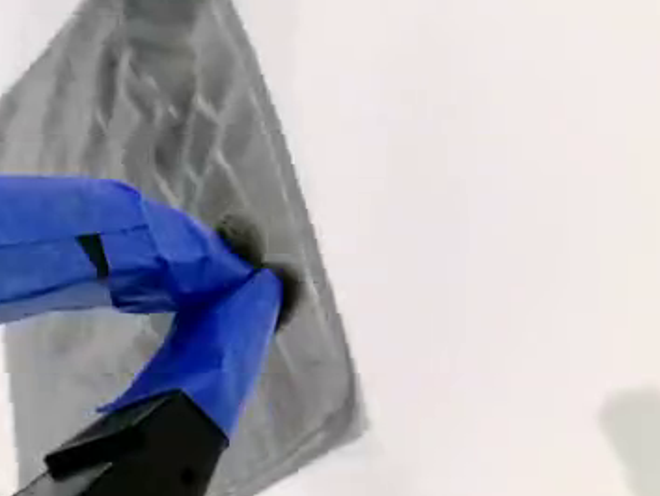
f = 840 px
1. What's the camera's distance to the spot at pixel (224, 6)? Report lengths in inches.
13.8 in
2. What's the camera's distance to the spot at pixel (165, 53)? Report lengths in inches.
15.1 in
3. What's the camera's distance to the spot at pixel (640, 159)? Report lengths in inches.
8.1 in
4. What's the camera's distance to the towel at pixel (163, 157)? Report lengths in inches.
15.1 in
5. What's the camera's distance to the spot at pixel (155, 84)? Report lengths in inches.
15.3 in
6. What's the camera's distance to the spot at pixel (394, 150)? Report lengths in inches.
10.7 in
